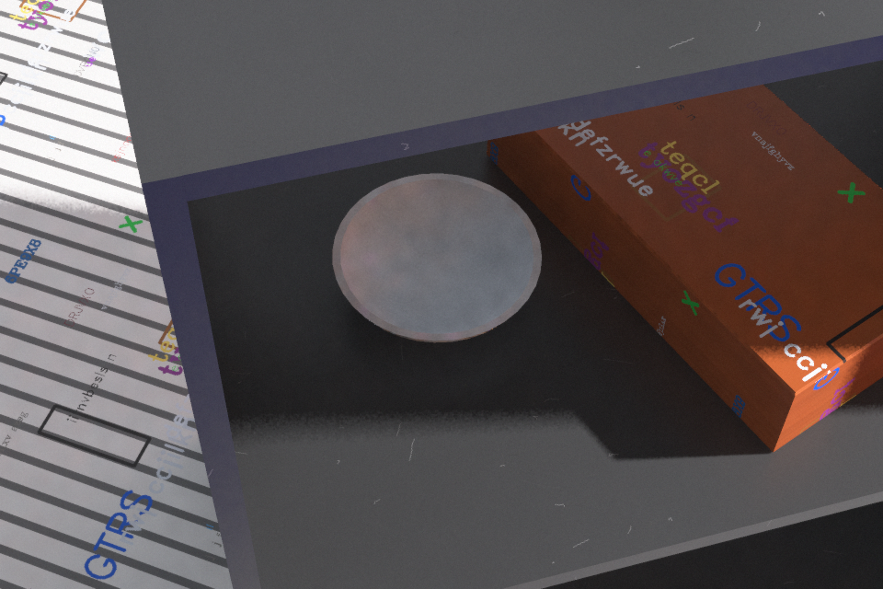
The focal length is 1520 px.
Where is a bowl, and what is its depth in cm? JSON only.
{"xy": [437, 257], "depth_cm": 57.8}
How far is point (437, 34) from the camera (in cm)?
32.2
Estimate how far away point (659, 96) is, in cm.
31.9
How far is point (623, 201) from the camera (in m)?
0.550
